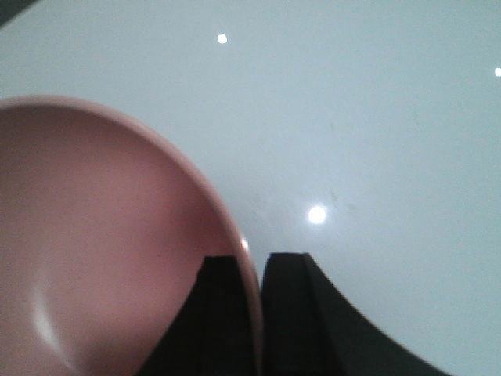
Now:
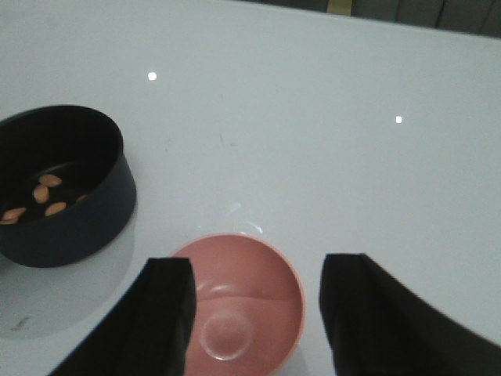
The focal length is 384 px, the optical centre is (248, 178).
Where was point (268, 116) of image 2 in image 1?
[401, 155]
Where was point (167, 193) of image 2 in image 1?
hidden
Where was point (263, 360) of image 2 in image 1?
out of view
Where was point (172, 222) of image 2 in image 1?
hidden
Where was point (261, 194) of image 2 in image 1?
[406, 307]
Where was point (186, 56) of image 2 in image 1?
[273, 54]
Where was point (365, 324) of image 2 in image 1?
on the gripper
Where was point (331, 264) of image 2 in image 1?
on the gripper
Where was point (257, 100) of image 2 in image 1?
[382, 126]
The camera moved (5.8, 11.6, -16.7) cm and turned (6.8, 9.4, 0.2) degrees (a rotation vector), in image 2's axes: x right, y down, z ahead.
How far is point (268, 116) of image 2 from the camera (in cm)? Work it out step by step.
Same point in image 1: (401, 155)
Lens distortion: small
Without the rotation = (401, 155) rotated by (-6.8, -9.4, -0.2) degrees = (332, 200)
Parallax in y = 200 - 116 = 84 px
Pixels from centre = 200 - 178 = 22 px
Depth = (focal length × move down - pixels from centre × move ahead) / parallax = (384 × 11.6 - 22 × (-16.7)) / 84 = (4454.4 - (-367.4)) / 84 = 4821.8 / 84 = 57.4 cm
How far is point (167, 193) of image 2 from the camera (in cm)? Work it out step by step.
Same point in image 1: hidden, so can't triangulate
Estimated depth ≈ 47.7 cm
